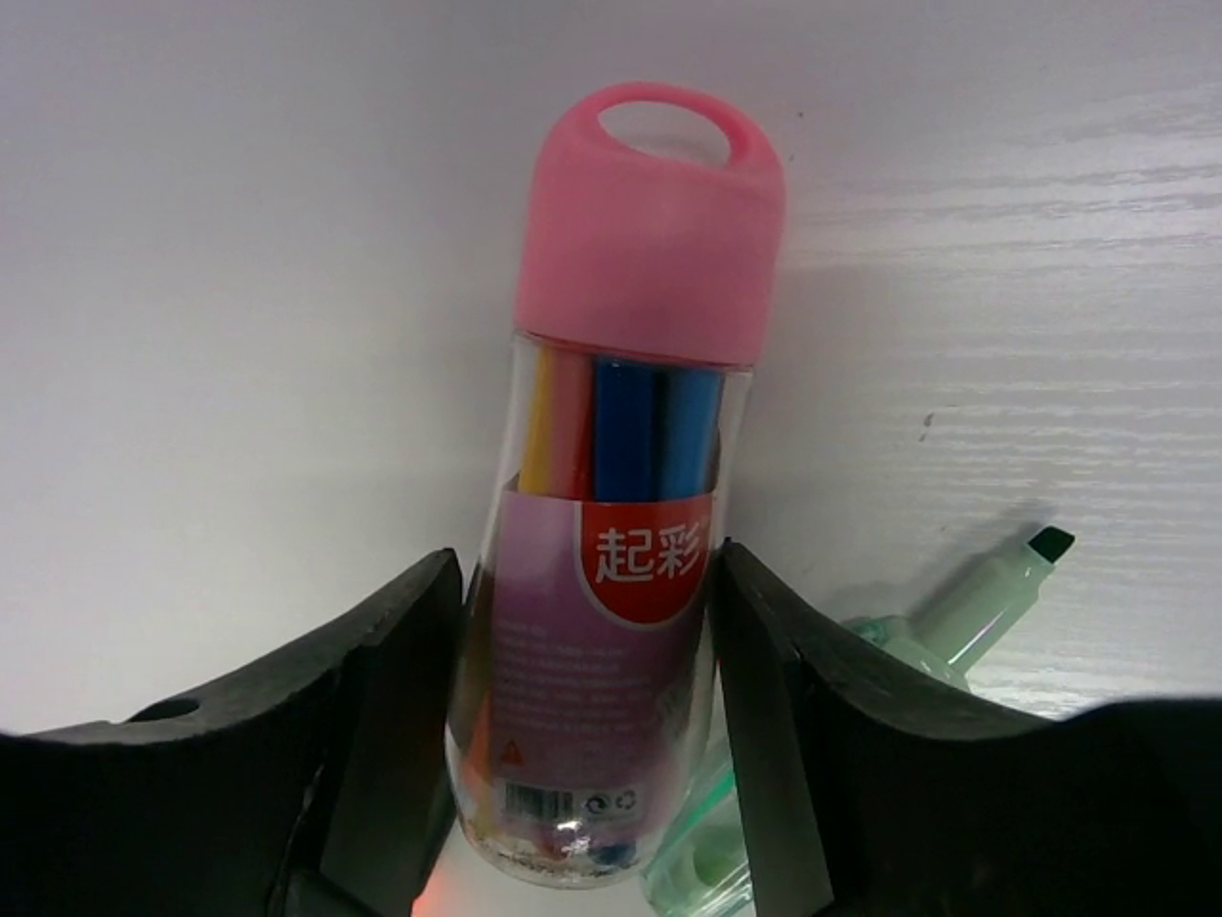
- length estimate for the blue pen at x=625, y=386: 2.2 centimeters
